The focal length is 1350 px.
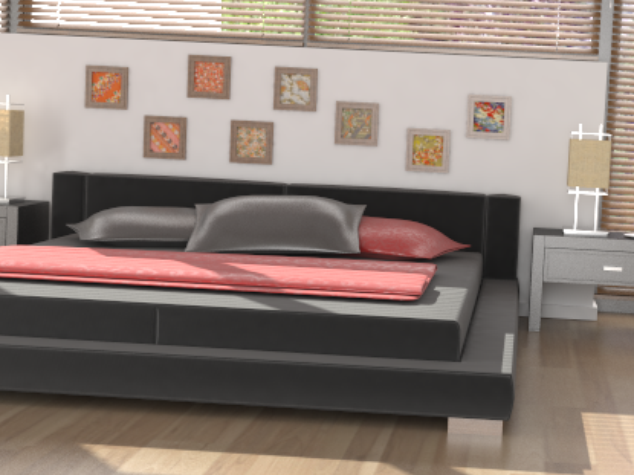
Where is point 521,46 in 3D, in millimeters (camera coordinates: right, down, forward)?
(985, -922, 6466)

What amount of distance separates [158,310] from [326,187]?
215 centimetres

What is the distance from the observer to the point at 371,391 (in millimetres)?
3928

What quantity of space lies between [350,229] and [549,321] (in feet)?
3.68

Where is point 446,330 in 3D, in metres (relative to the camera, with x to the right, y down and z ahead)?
(0.39, 0.28, 4.04)

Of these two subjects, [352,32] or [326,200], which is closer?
[326,200]

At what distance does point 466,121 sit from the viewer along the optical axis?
20.5 ft

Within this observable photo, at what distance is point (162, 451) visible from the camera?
3644mm

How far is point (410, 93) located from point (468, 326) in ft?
6.22

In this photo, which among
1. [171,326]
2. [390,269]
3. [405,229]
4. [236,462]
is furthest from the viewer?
[405,229]

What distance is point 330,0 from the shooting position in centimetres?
659

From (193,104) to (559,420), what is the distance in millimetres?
2919

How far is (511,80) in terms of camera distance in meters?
6.21

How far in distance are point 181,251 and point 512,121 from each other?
1673mm

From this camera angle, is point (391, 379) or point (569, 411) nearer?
point (391, 379)

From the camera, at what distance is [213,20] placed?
21.9 ft

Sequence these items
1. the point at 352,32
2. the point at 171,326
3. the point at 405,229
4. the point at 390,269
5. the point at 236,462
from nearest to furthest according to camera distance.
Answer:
the point at 236,462, the point at 171,326, the point at 390,269, the point at 405,229, the point at 352,32

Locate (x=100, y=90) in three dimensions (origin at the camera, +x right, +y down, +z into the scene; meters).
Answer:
(-1.01, -0.69, 6.51)

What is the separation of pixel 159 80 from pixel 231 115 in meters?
0.38

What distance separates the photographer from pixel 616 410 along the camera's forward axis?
4303 mm

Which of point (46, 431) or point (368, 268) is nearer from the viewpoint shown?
point (46, 431)

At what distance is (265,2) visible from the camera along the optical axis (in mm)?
6694

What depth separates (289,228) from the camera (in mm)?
5601
